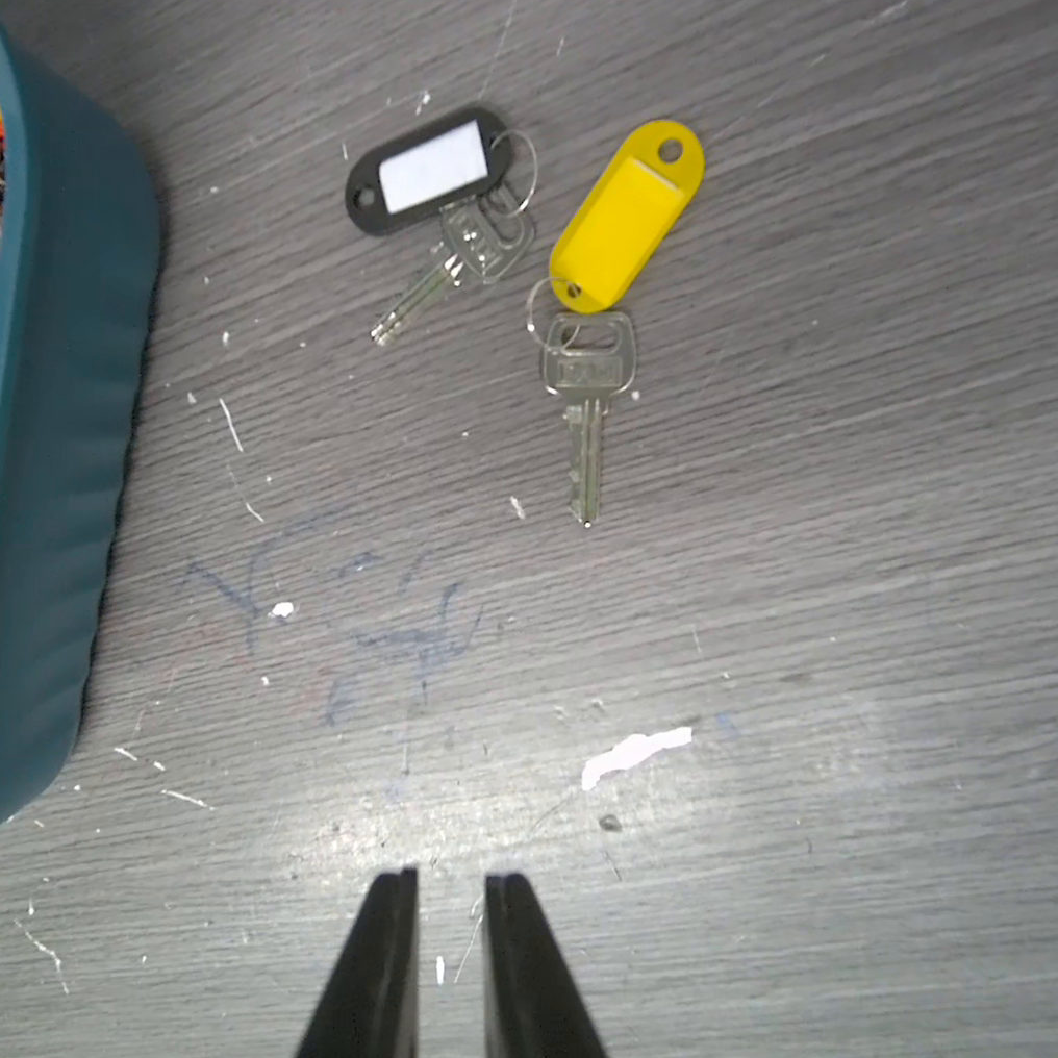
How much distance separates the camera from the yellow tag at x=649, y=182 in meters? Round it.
0.18 m from the camera.
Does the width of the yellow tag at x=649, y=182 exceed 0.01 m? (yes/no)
Yes
